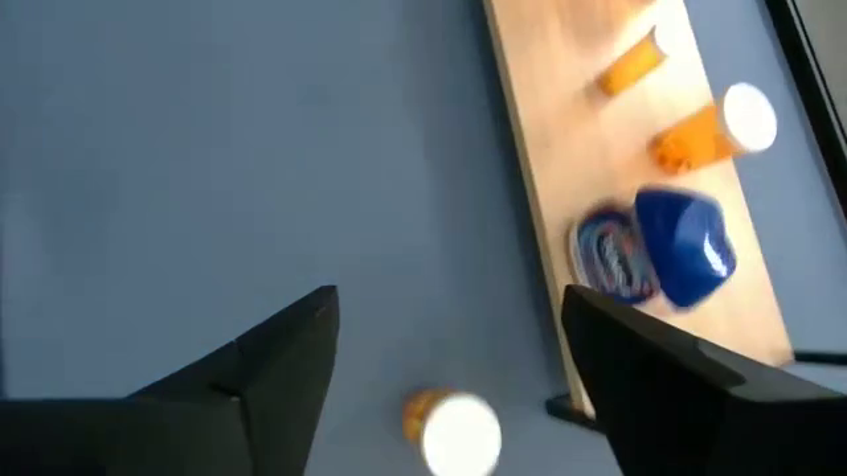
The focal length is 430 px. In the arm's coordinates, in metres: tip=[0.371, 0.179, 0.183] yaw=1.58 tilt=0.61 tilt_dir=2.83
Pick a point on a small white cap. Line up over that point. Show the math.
Small white cap: pixel (463, 438)
Spot straight below the gripper: (373, 323)
Error right in the picture ≈ 0.043 m
Error up in the picture ≈ -0.063 m
Picture right, in the arm's axes = (cos(yaw), sin(yaw)) = (cos(1.58), sin(1.58)) = (-0.009, 1.000)
Picture up, in the arm's axes = (-sin(yaw), cos(yaw)) = (-1.000, -0.009)
Move = error right * picture right + error up * picture up = 0.043 * (-0.009, 1.000) + (-0.063) * (-1.000, -0.009) = (0.063, 0.044) m
Target = tip + move = (0.371, 0.179) + (0.063, 0.044) = (0.434, 0.223) m
Length of the move = sqrt(0.063^2 + 0.044^2) = 0.077 m
Lined up already (within 0.02 m)? 0.077 >= 0.02, so no
